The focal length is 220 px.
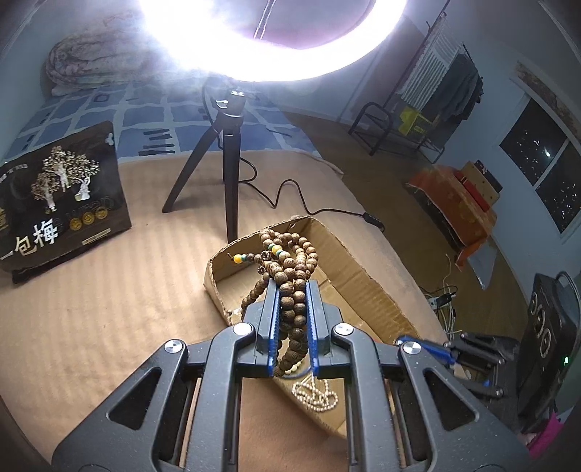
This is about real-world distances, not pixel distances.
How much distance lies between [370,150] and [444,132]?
1.06 meters

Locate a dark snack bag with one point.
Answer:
(58, 196)

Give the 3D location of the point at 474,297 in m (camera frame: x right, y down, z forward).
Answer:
(1.225, 0.456, 1.070)

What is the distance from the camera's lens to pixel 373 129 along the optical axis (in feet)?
7.13

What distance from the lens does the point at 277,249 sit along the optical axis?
0.13 m

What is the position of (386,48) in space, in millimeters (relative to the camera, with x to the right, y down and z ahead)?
(857, -1621, 1379)

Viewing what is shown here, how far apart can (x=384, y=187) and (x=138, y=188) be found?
1451mm

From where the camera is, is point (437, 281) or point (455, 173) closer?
point (437, 281)

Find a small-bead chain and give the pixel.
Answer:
(316, 394)

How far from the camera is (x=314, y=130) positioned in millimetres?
1611

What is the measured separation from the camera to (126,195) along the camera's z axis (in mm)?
282

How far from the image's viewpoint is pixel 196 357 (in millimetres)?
66

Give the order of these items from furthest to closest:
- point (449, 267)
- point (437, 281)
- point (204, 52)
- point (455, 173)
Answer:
point (455, 173), point (449, 267), point (437, 281), point (204, 52)

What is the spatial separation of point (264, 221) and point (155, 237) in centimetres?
17.3

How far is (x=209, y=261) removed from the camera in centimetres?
21.1

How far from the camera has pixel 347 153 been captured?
153.7 cm

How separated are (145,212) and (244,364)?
30.5 centimetres

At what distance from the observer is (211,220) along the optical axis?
0.32 m

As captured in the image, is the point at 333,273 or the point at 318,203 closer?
the point at 333,273
